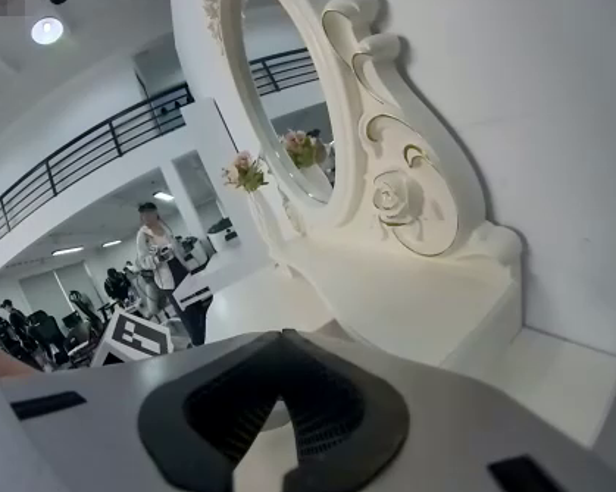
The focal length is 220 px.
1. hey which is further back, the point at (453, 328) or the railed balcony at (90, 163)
The railed balcony at (90, 163) is more distant.
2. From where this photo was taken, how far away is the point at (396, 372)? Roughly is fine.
Roughly 76mm from the viewpoint.
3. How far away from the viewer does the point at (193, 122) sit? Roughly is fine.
The point at (193, 122) sits about 1281mm away.
